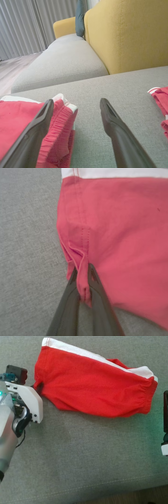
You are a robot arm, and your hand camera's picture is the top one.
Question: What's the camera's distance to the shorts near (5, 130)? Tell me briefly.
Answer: Somewhere near 0.21m.

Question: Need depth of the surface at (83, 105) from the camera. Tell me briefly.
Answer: That's 0.27m.

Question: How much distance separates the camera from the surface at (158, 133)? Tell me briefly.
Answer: About 0.18m from the camera.

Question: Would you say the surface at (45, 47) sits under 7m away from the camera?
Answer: Yes.

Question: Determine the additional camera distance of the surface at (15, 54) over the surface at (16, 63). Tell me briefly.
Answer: 0.76m behind.

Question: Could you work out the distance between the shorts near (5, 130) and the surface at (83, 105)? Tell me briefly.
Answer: About 0.17m.

